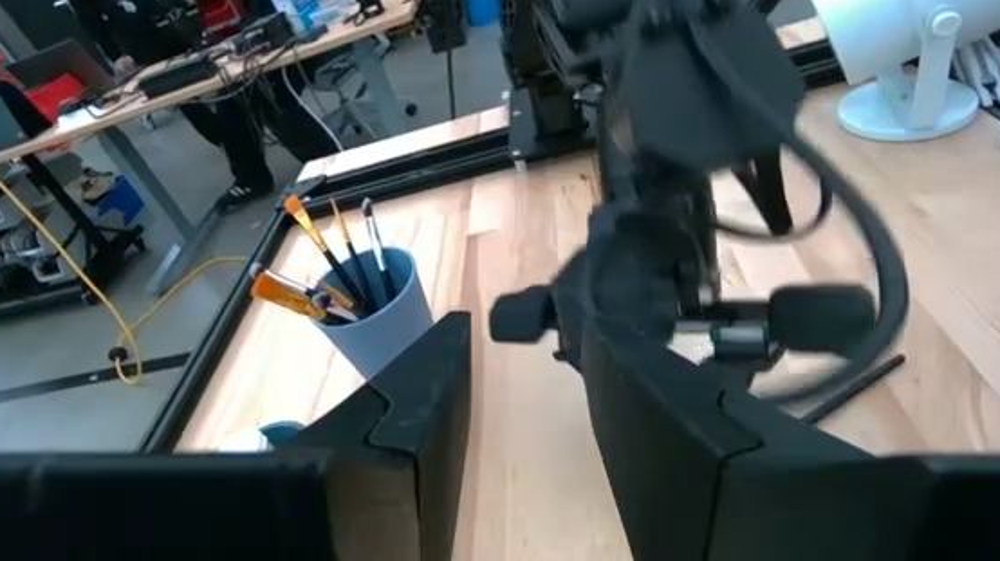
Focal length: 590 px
Input: How far away along the pointing direction is the cup at 372,338 from the gripper fingertips?
Output: around 23.9 centimetres
Input: Which way is the cup at 372,338, left or right of the gripper jaws?
Output: left
